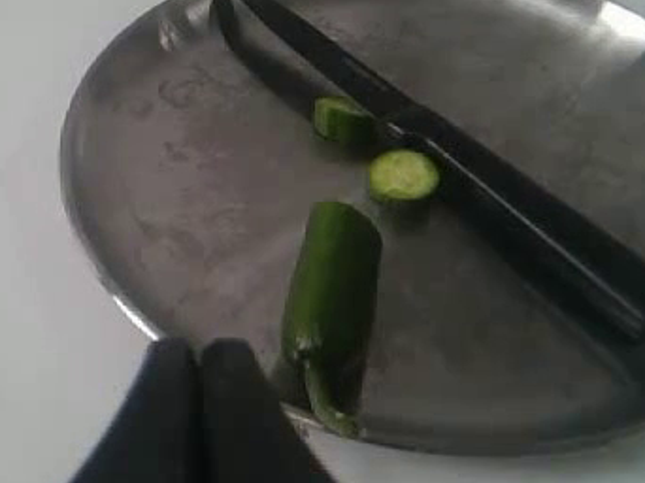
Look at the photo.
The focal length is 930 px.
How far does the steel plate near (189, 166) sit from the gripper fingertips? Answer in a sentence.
Measured at the fingertips, my distance to the steel plate near (189, 166) is 22.3 cm.

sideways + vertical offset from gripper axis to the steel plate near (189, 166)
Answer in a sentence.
In the gripper's own frame, pointing the fingers straight at the steel plate near (189, 166) calls for a shift of 0.1 cm left and 5.0 cm down.

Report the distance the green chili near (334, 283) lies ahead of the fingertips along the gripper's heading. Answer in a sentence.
The approach-axis offset between the TCP and the green chili near (334, 283) is 14.5 cm.

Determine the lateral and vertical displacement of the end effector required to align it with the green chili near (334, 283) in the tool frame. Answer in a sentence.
The in-plane displacement from the gripper axis to the green chili near (334, 283) amounts to 4.3 cm right and 6.0 cm down.

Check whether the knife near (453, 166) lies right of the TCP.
Yes

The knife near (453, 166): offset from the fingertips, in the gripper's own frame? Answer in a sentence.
The TCP reaches the knife near (453, 166) after a tool-frame translation of 9.2 cm right, 4.5 cm down and 20.4 cm forward.

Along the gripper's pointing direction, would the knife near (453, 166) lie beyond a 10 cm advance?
Yes

